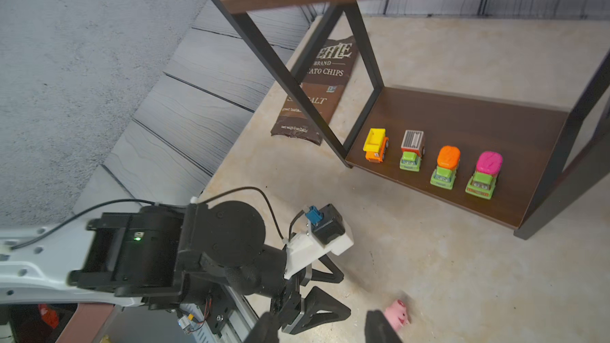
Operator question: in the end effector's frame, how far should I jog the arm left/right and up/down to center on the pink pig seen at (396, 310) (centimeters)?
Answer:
right: 9.8 and down: 21.1
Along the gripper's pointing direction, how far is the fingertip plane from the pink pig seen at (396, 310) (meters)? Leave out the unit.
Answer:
0.153
